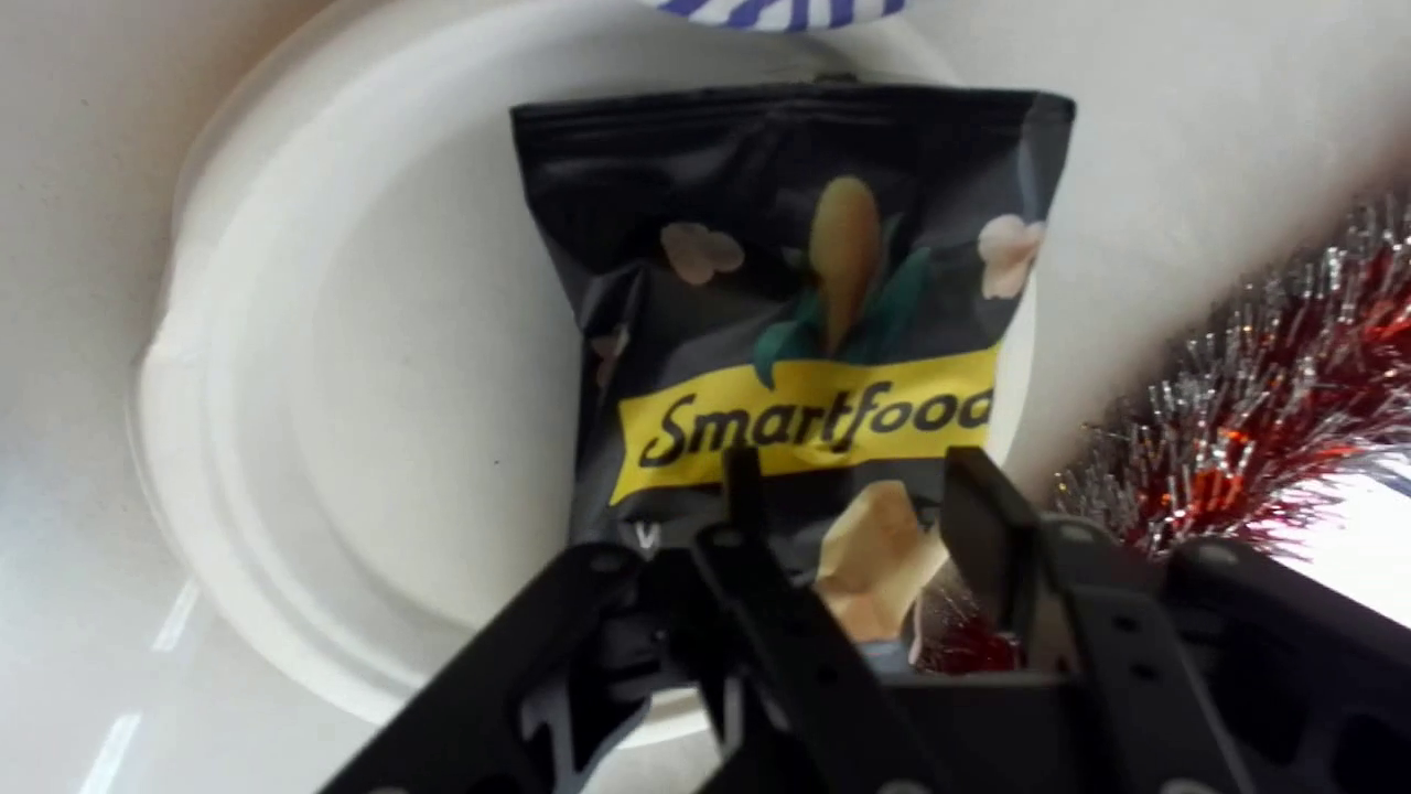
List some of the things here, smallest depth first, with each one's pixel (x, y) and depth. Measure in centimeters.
black Smartfood popcorn bag: [828, 280], 16.7 cm
white paper plate: [354, 417], 20.5 cm
red silver tinsel garland: [1302, 377], 24.9 cm

